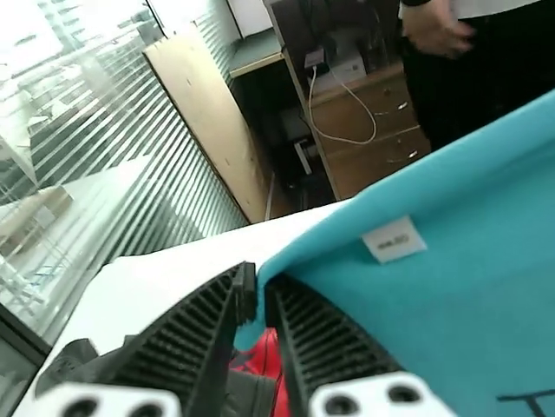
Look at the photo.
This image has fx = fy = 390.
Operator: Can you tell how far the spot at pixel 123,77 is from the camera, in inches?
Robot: 52.1 in.
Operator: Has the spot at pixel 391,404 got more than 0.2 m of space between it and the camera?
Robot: No.
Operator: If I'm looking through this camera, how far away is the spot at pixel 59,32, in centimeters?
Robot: 111.7 cm.
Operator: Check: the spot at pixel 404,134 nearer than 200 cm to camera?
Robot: Yes.
